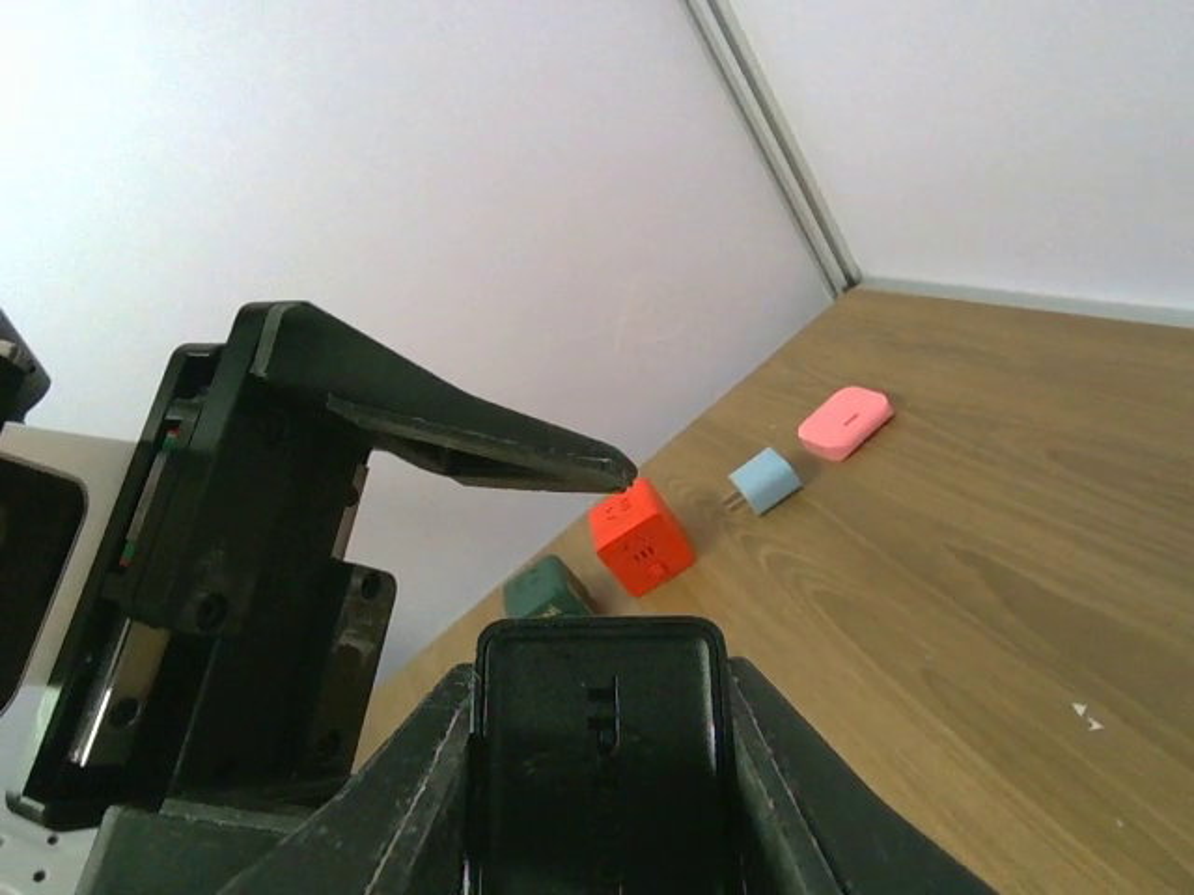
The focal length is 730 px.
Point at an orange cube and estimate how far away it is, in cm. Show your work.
Location: (640, 541)
Endpoints: (604, 560), (675, 515)
Span in pixels = √((675 − 604)² + (560 − 515)²) = 84 px
Real span ≈ 6.5 cm
Depth = focal length × real span / span in pixels = 730 × 6.5 / 84 = 56.5 cm
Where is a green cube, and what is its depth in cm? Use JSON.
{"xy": [545, 592], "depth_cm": 56.2}
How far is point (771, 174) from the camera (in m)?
0.76
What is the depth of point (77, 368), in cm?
60.3
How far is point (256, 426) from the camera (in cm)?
15.4
